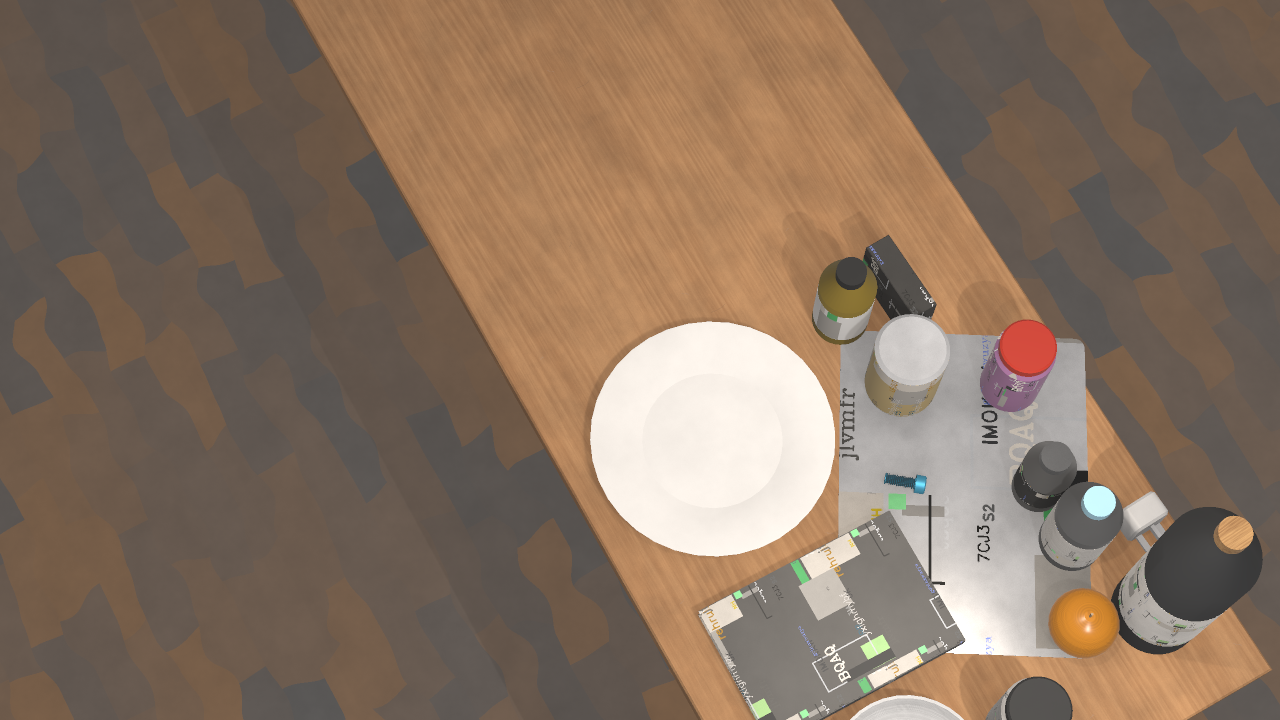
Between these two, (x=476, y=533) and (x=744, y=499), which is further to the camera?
(x=476, y=533)

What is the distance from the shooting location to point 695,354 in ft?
7.329

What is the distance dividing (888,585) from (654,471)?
0.260 meters

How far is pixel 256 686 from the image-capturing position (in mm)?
2866

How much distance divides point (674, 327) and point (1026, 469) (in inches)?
15.20

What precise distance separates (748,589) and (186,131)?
4.438 feet

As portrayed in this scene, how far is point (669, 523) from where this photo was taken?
85.63 inches

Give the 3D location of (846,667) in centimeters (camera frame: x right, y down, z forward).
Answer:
(20.1, 29.9, 212.2)

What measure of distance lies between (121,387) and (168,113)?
1.363 feet

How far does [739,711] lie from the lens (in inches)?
83.71

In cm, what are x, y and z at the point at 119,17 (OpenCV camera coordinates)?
(-75.9, -50.0, 318.2)

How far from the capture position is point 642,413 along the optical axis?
2.218m

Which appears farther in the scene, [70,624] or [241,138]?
[241,138]

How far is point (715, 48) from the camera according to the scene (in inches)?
92.82

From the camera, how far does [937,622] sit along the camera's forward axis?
7.010ft

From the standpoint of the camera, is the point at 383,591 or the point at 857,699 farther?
the point at 383,591

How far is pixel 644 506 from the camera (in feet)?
7.154

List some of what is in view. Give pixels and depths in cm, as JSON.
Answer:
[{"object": "bolt", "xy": [907, 482], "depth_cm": 218.7}, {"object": "bottle", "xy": [1187, 579], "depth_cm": 191.8}]
